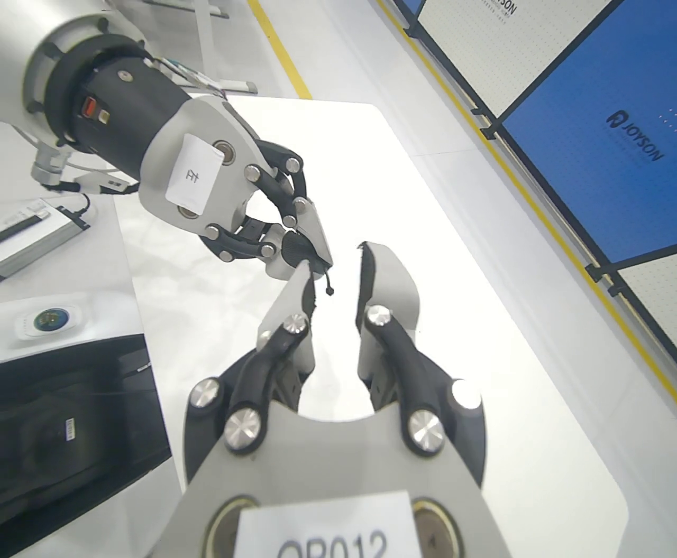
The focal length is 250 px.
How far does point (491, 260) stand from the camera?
4.970ft

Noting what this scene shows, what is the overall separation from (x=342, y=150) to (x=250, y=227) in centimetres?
40.8

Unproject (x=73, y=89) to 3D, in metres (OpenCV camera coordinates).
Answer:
(-0.145, -0.095, 0.123)

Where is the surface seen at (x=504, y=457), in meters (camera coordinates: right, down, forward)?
(0.248, 0.295, 0.366)

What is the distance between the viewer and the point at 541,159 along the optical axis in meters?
1.927

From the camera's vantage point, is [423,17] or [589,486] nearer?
[589,486]

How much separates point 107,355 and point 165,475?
1.496ft

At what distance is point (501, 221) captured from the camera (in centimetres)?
168.8

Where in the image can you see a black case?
(69, 423)

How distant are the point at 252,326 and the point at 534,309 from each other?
174.0 centimetres

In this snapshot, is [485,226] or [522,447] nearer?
[522,447]

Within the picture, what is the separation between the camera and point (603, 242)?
1.767 m

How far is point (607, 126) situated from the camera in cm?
159.1

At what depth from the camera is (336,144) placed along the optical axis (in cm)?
51.9

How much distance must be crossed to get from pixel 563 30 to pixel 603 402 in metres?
2.408

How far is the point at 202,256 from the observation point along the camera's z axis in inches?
13.06

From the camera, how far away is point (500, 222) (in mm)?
1680

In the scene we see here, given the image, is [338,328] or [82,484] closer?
[338,328]
